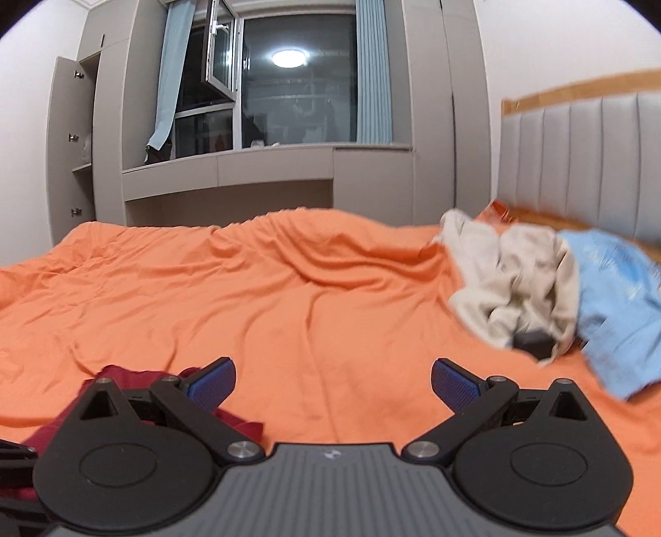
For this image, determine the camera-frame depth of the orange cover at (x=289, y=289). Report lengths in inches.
28.2 in
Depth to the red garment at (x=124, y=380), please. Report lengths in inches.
13.6 in
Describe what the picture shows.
A gripper is held over a bed with a rumpled orange cover and some clothes on it, with built-in cabinets and a window behind.
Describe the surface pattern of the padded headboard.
Vertical padded channels
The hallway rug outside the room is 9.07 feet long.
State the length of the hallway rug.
The hallway rug is 9.07 feet long.
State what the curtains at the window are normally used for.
They are used to block light and give privacy.
